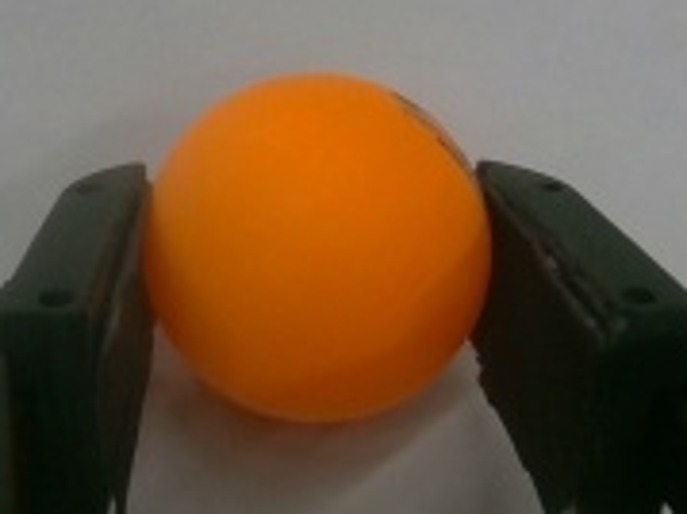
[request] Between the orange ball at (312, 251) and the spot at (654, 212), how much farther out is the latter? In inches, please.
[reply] 2.5
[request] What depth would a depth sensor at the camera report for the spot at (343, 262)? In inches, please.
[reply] 2.8
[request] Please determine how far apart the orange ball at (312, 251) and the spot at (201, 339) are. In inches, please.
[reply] 0.6
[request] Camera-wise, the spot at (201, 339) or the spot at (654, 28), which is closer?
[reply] spot at (201, 339)
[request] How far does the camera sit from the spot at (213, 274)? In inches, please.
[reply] 2.9
